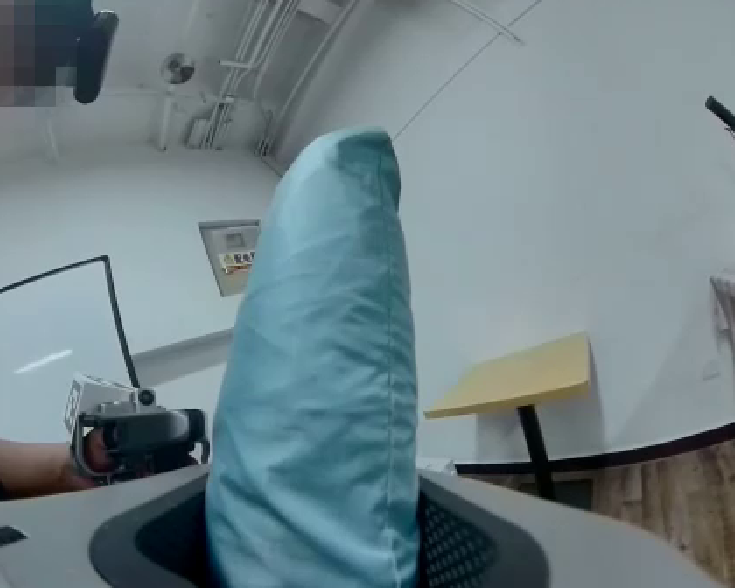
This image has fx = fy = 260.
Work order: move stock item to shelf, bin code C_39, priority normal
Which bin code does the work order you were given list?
C_39
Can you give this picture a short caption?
Teal fabric object in a white-walled room
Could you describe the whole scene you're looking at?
A tall, teal, fabric-covered object stands upright in front of me, with a grey surface and dark mesh-like parts around its base. Behind it is a white-walled room with a whiteboard and someone's hand holding a dark device on the left, and a yellow-topped table on the right. Pipes and a fan are visible near the ceiling, and part of the floor looks like wood.
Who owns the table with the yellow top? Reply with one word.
Unknown
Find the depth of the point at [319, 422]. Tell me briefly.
Roughly 0.07m from the viewpoint.
